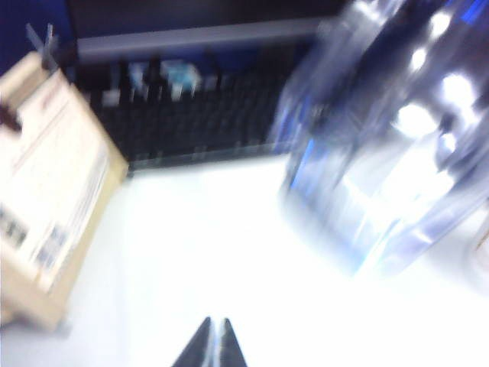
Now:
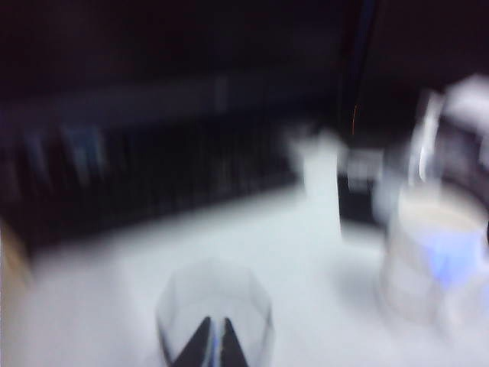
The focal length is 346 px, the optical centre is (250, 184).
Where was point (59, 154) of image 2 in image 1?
[153, 67]
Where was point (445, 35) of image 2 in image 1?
out of view
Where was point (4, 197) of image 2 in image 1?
[104, 104]
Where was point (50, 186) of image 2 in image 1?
[144, 99]
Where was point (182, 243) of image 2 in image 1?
[263, 171]
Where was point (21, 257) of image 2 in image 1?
[119, 161]
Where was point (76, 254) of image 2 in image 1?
[165, 166]
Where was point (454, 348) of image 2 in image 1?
out of view
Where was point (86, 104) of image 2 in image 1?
[187, 13]
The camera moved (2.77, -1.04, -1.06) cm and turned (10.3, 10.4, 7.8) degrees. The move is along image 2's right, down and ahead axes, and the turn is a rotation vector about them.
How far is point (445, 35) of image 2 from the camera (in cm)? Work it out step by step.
Match in image 1: out of view, so can't triangulate
Estimated depth ~ 65.9 cm
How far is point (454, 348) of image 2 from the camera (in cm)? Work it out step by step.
Match in image 1: out of view, so can't triangulate
Estimated depth ~ 36.6 cm
